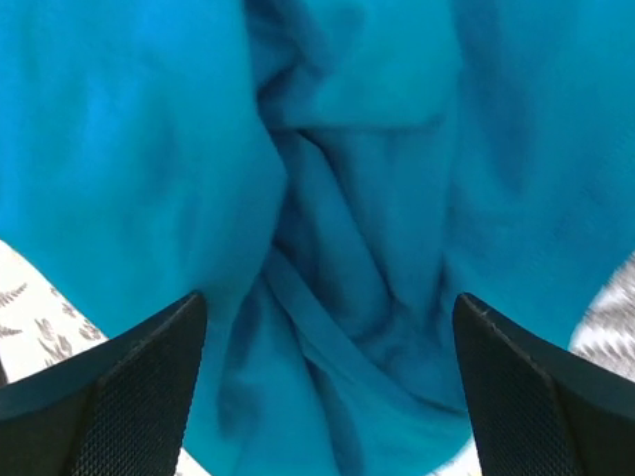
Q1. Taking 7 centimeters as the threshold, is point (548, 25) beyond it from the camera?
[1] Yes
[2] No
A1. [1] Yes

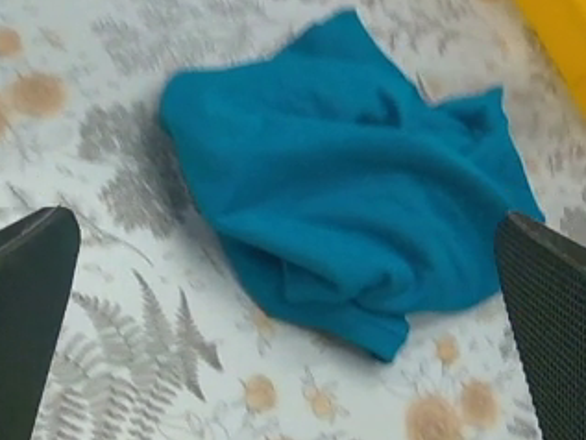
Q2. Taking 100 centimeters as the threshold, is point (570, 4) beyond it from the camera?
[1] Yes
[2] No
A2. [2] No

